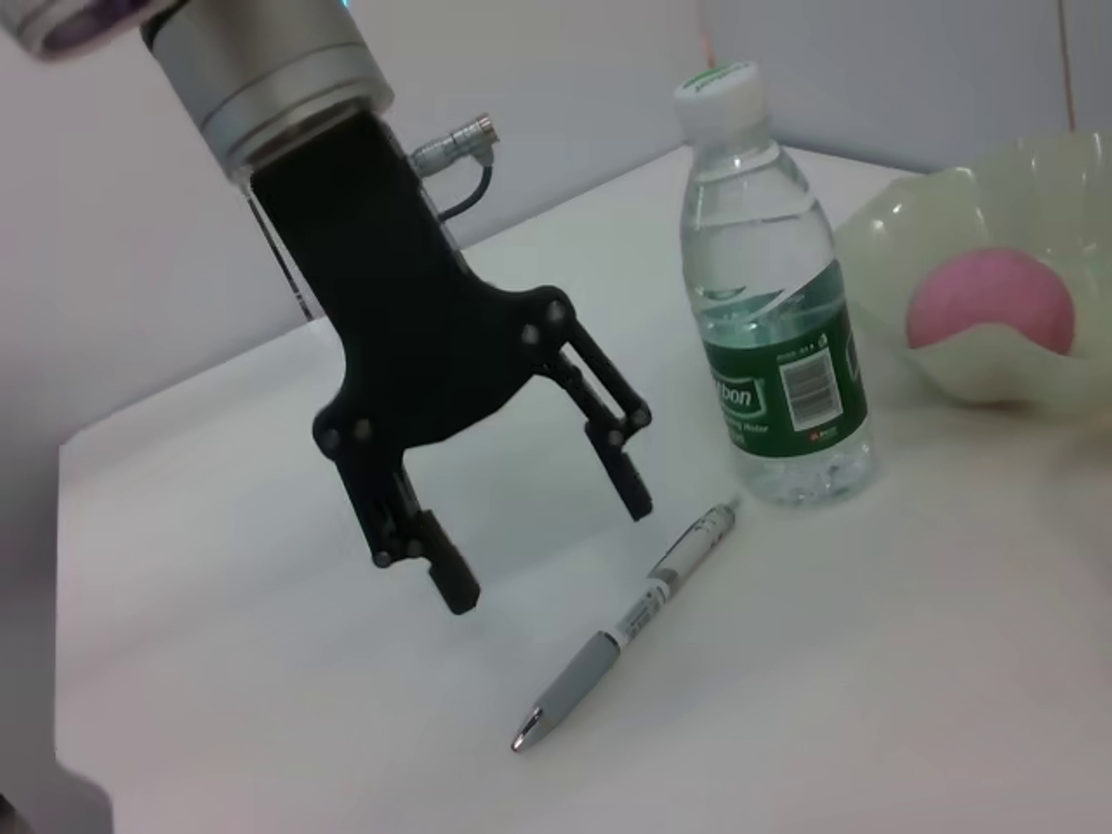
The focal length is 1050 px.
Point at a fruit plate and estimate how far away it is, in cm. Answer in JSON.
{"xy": [1055, 386], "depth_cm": 42.0}
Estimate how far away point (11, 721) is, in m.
0.87
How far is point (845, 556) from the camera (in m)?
0.42
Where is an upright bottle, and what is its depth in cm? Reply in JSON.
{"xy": [775, 330], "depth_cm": 40.6}
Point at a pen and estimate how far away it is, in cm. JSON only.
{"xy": [629, 621], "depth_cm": 41.1}
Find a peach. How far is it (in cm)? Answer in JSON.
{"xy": [986, 299], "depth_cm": 44.5}
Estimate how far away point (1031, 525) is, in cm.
40.1
